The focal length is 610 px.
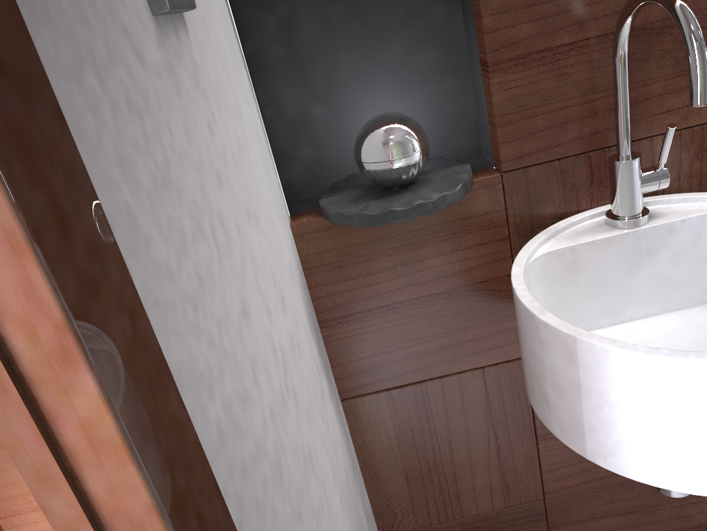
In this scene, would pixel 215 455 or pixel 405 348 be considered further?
pixel 405 348

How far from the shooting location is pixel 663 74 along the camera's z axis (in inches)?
33.0

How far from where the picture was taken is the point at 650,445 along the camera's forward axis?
2.04 ft

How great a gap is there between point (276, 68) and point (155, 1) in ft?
1.76

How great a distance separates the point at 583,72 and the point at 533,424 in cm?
58

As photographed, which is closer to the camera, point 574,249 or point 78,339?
point 78,339

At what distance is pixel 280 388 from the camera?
517 millimetres

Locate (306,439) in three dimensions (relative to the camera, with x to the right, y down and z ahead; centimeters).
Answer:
(-5, 17, 58)

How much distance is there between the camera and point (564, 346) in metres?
0.65

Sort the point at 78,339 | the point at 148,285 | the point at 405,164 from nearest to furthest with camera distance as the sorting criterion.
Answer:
the point at 78,339 → the point at 148,285 → the point at 405,164

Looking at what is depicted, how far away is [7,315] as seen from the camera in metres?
0.19

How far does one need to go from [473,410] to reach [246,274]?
2.18 ft

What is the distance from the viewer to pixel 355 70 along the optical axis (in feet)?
3.01

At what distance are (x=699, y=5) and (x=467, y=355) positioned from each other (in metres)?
0.59

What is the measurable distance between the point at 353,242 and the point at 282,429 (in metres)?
0.45

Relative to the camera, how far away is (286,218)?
0.87m

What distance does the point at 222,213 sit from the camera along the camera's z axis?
45cm

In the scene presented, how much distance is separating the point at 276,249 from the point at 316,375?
185 mm

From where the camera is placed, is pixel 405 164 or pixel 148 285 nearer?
pixel 148 285

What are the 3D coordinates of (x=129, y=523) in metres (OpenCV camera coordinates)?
(-0.08, 0.09, 0.22)

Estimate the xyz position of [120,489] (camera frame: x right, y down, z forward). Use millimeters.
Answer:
(-83, 79, 218)

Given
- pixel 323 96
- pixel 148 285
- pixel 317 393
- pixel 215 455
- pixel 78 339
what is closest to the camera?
pixel 78 339

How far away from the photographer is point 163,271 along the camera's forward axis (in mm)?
291
